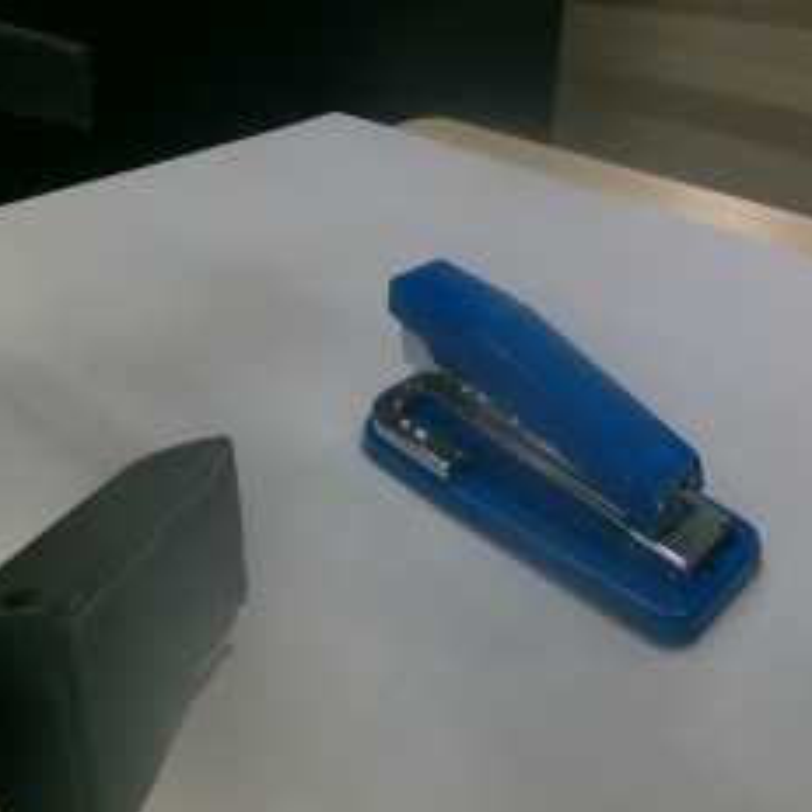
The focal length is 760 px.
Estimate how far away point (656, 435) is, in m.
0.207
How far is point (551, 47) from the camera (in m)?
1.224
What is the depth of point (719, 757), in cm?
17.6
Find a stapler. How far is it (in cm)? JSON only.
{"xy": [558, 442], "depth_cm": 21.5}
